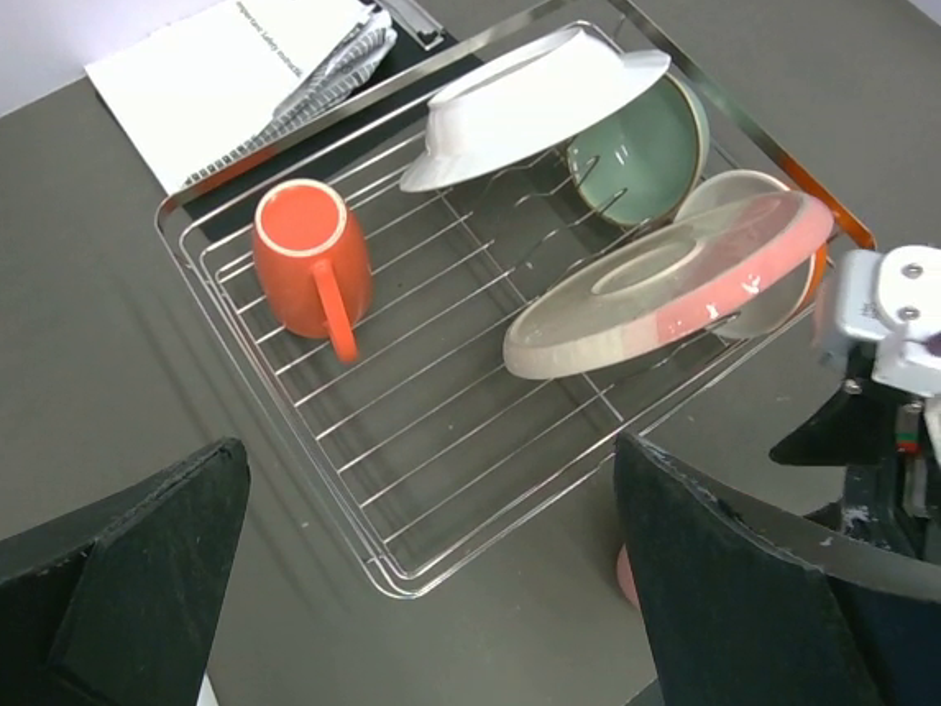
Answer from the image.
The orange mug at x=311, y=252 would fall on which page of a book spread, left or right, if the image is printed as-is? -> left
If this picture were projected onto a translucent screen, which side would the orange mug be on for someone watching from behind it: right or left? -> right
